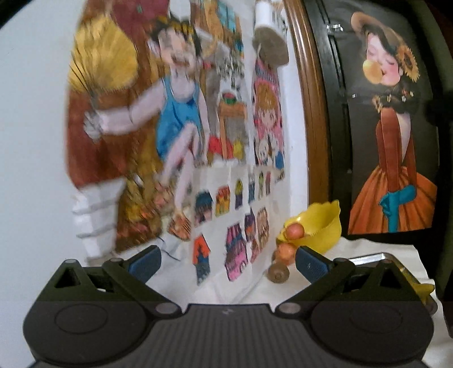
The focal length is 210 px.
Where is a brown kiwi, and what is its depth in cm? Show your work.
Position in the image: (279, 273)
Edges: (271, 281), (285, 264)
Apparent size = √((285 - 271)² + (281 - 264)²) = 22 px
Real size ≈ 5.4 cm
Distance = focal length × real size / apparent size = 210 × 5.4 / 22 = 51.5 cm
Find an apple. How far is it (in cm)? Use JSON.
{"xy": [294, 231], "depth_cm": 61.5}
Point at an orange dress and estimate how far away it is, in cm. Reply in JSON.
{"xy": [393, 141], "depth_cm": 77.0}
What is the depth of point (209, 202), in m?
0.33
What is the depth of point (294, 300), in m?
0.06
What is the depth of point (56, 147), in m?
0.13
